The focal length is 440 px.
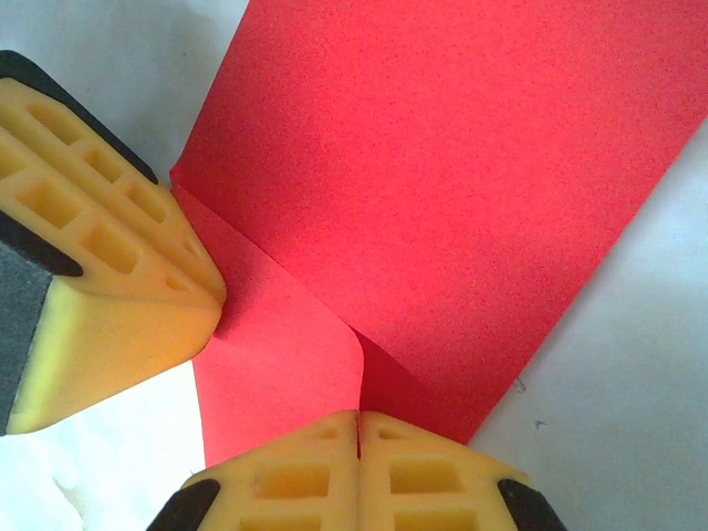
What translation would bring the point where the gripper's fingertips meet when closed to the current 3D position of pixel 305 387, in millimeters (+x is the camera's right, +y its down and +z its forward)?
(-12, -8, 7)

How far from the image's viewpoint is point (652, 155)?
2.84 inches

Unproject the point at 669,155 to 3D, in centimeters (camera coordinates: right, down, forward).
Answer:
(5.2, -1.9, 7.1)

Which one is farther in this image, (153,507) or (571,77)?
(153,507)

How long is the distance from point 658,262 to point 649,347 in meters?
0.014

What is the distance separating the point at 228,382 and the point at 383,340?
0.043 metres

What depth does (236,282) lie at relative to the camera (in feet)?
0.353

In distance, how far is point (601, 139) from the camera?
2.96 inches

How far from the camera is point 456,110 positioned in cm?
8.6

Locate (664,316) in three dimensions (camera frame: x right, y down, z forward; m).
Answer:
(0.052, 0.008, 0.072)

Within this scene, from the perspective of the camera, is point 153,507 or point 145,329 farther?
point 153,507

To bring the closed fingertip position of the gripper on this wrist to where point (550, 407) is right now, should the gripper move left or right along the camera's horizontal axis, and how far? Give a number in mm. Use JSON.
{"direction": "right", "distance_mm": 35}

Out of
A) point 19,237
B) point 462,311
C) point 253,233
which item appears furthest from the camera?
point 253,233

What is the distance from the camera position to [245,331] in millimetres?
106

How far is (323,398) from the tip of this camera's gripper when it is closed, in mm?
11

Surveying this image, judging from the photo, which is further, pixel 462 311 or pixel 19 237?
pixel 462 311

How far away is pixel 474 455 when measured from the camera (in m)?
0.071

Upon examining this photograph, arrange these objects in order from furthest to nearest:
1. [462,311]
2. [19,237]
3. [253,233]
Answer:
[253,233], [462,311], [19,237]

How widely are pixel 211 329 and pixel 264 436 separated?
2.9 centimetres

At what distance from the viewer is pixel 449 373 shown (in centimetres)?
8.6

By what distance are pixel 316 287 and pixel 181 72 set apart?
0.231 feet

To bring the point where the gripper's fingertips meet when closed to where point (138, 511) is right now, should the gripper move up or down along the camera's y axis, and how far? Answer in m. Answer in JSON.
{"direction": "down", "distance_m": 0.035}

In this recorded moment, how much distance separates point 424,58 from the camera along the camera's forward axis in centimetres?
8.8

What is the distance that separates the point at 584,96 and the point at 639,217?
0.92 inches

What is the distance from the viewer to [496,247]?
8.3cm

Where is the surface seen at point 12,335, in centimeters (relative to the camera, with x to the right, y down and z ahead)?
(-5.3, 1.0, 6.7)

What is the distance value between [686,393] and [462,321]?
3.8 cm
